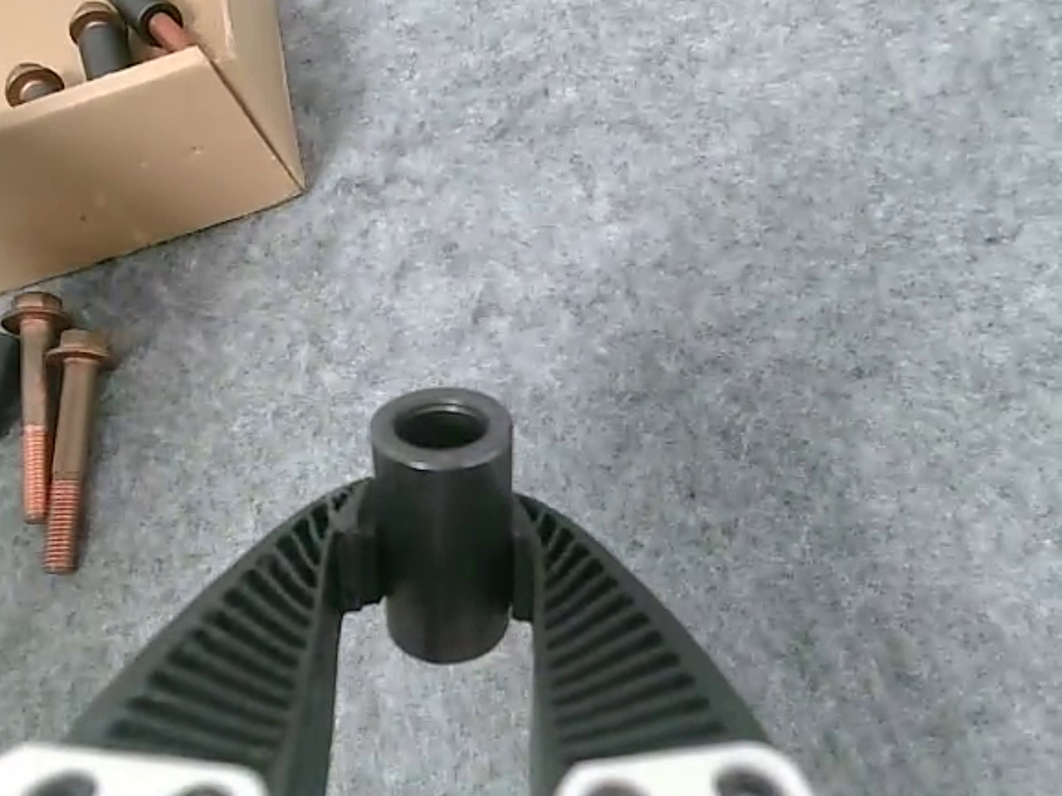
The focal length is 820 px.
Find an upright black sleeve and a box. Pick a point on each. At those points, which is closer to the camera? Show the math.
Upright black sleeve: pixel (442, 560), depth ≈ 11.2 cm
Box: pixel (92, 143), depth ≈ 23.7 cm
Compare the depths: 11.2 < 23.7
Answer: upright black sleeve
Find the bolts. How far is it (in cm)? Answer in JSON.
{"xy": [74, 433], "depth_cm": 25.4}
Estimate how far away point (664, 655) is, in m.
0.091
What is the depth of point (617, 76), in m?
0.279
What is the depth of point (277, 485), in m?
0.246
